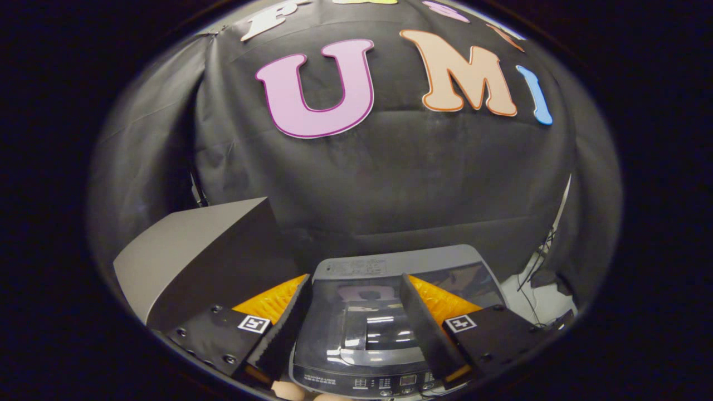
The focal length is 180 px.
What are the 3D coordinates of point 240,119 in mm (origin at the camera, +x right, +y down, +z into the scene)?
(-343, -287, 372)

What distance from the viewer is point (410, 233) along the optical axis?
523 mm

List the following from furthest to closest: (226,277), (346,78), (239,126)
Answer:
(239,126) → (346,78) → (226,277)

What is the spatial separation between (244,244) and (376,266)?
260mm

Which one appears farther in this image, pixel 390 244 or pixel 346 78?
pixel 390 244

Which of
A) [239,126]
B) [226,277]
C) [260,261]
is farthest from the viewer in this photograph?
[239,126]

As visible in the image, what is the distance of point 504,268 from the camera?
0.61 m

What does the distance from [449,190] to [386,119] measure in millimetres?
262

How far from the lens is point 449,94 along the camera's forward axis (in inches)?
11.79

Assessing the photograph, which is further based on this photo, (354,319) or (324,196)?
(324,196)

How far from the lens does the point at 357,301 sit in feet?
0.96

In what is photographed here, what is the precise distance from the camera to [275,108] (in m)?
0.36

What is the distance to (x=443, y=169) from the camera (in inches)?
16.55

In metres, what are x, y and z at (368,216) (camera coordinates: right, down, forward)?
(0.019, 0.029, 0.504)

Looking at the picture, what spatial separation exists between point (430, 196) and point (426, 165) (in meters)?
0.10

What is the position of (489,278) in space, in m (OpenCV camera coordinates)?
(0.250, 0.158, 0.267)

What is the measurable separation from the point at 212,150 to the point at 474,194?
0.80 meters

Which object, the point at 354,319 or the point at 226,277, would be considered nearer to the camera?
the point at 226,277

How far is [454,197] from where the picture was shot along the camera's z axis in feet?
1.50

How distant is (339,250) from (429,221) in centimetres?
29.7

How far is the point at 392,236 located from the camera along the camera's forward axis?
533 mm

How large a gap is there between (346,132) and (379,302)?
0.41m

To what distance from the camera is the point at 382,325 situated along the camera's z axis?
0.24 metres
